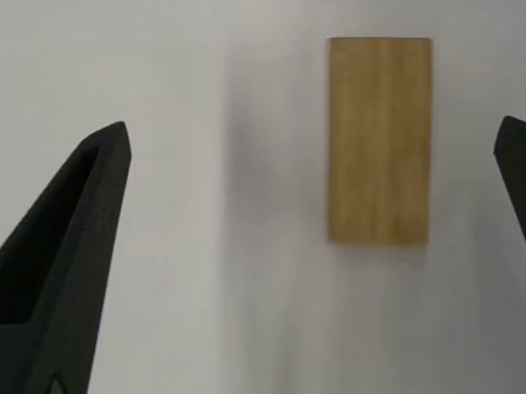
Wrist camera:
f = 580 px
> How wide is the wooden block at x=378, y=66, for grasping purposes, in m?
Probably around 0.027 meters.
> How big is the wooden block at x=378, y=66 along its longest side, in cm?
around 5.6 centimeters
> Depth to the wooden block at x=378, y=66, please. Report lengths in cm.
About 15.6 centimeters.
